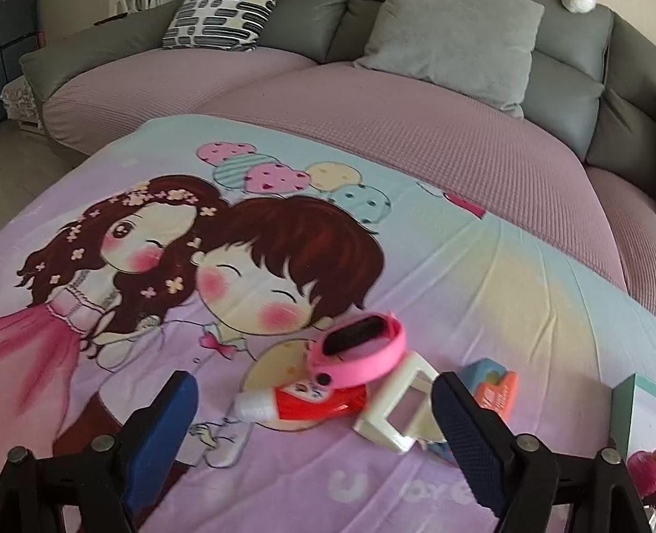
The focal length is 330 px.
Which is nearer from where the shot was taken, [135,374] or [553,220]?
[135,374]

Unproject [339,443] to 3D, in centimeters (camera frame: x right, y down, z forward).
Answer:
(0.7, 10.1, 16.9)

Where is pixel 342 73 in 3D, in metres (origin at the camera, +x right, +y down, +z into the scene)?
(0.035, -0.418, 0.626)

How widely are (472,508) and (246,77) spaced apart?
789 millimetres

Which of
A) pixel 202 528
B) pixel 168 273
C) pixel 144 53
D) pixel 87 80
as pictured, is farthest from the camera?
pixel 144 53

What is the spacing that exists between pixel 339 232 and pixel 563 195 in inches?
15.46

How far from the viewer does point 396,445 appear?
0.153 metres

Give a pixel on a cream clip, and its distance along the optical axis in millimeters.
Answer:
(399, 412), 170 millimeters

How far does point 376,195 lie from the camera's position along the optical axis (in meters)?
0.318

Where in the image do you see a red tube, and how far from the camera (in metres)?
(308, 401), 0.168 metres

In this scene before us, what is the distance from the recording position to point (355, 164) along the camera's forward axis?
1.177 ft

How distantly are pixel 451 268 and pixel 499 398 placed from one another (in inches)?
4.69

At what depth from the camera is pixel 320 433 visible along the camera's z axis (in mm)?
172

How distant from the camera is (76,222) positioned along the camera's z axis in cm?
25.1

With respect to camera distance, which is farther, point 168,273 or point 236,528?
point 168,273

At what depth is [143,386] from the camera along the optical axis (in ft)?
0.568

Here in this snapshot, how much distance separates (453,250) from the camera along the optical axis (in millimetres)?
277

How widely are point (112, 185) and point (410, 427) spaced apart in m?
0.351

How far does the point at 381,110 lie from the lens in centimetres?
49.2

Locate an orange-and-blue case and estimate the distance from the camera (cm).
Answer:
(490,385), 17.9 cm

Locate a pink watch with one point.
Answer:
(362, 352)
